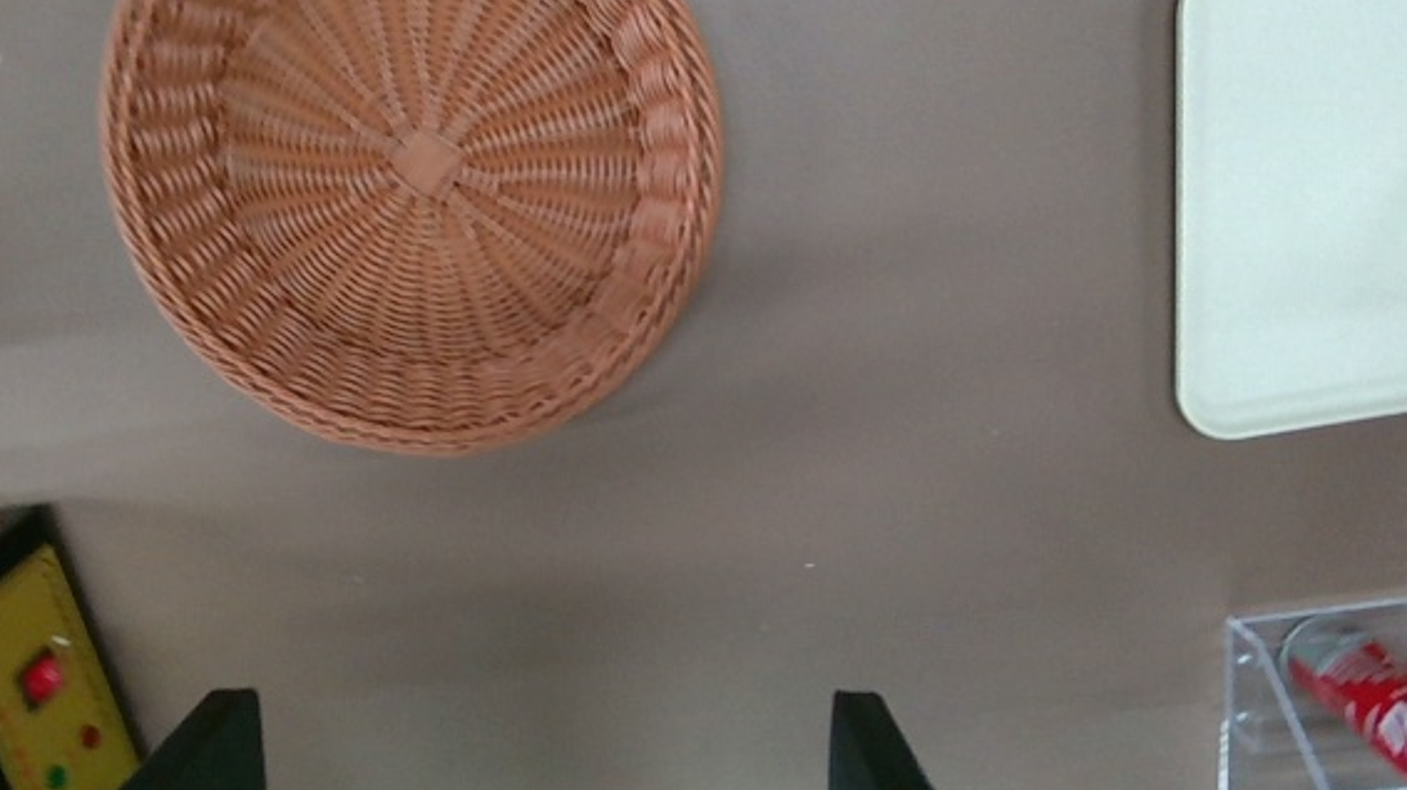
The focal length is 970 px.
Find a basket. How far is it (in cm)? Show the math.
Location: (411, 100)
Edge pixels: (103, 136), (719, 136)
Apparent span = 719 - 103 = 616 px
Real span ~ 29.1 cm
Distance = focal length * real span / apparent span = 970 * 29.1 / 616 = 45.8 cm
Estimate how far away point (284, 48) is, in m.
0.484
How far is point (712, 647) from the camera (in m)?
0.605
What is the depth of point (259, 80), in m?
0.488
